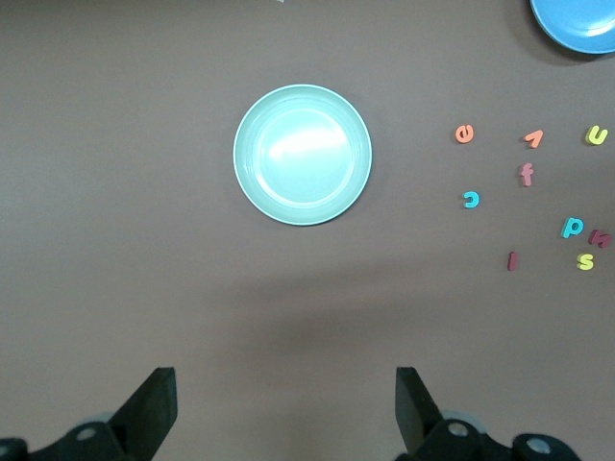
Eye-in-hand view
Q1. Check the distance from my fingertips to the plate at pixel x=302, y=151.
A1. 42.5 cm

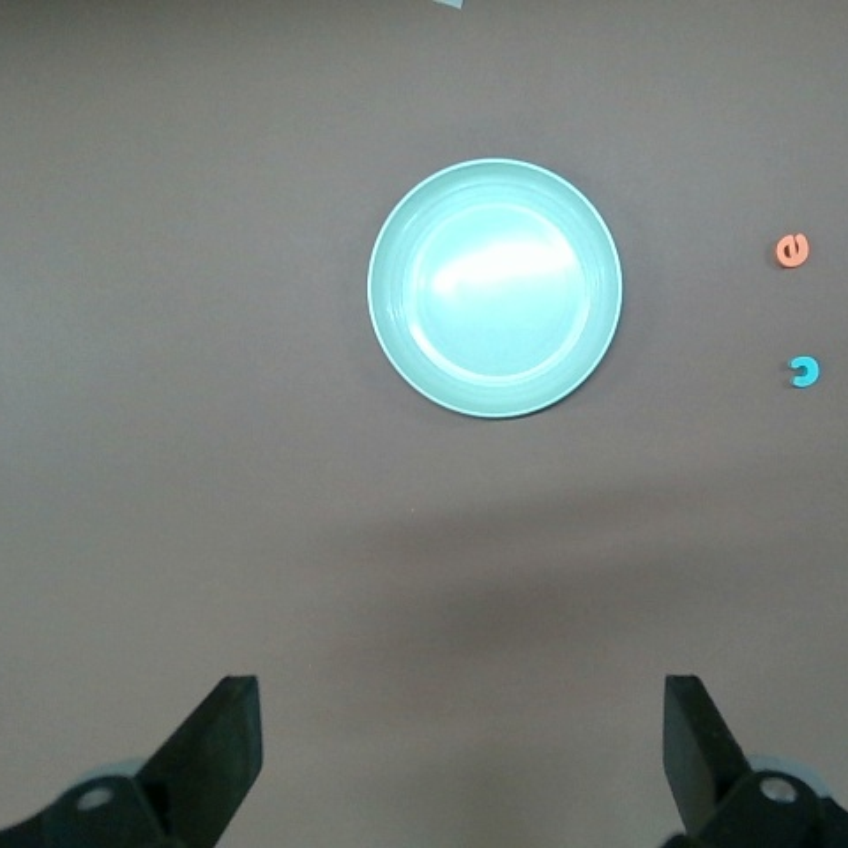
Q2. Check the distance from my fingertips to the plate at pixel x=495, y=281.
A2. 42.4 cm

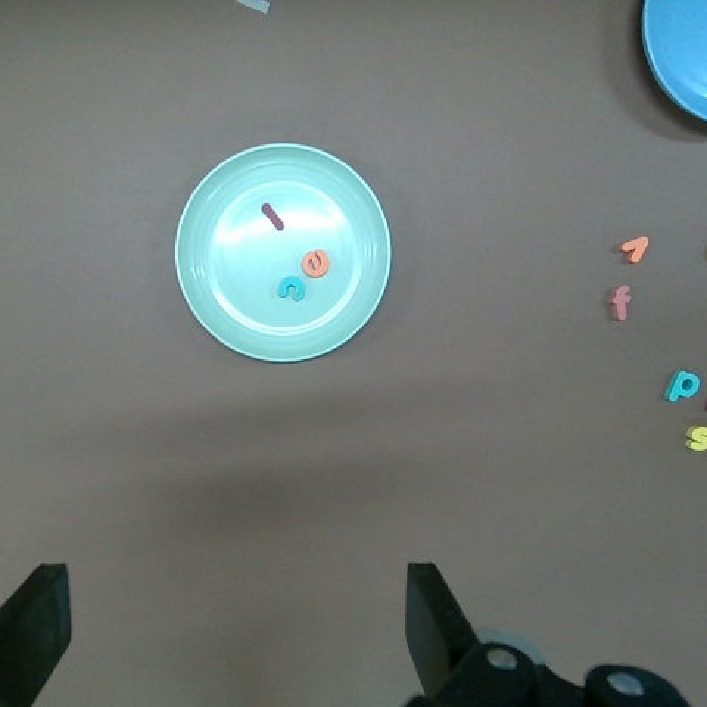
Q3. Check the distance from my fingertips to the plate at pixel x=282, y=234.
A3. 41.5 cm

